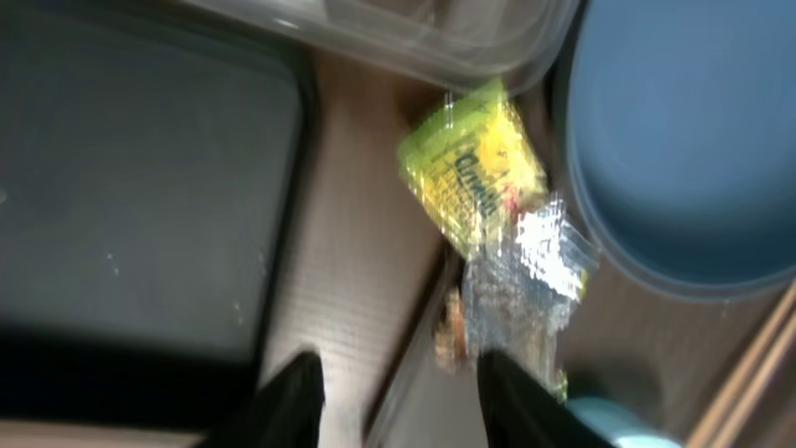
For a two-finger grasp, how wide is the snack wrapper at (470, 167)?
A) 0.057 m B) 0.087 m
Answer: A
